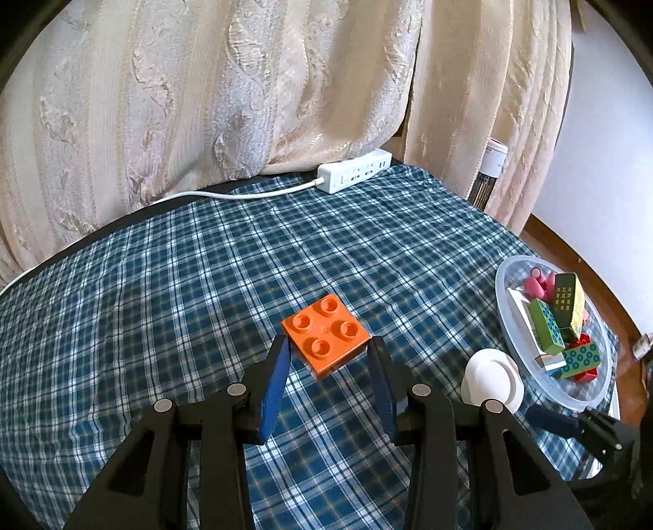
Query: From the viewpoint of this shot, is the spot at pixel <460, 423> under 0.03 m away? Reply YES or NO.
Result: NO.
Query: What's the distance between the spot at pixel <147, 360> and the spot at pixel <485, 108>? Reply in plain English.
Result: Measured point to point, the spot at pixel <147, 360> and the spot at pixel <485, 108> are 715 mm apart.
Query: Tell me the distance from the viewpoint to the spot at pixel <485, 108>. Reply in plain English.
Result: From the viewpoint of this photo, the spot at pixel <485, 108> is 385 mm away.
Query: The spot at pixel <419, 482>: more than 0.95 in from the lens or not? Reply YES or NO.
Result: YES.
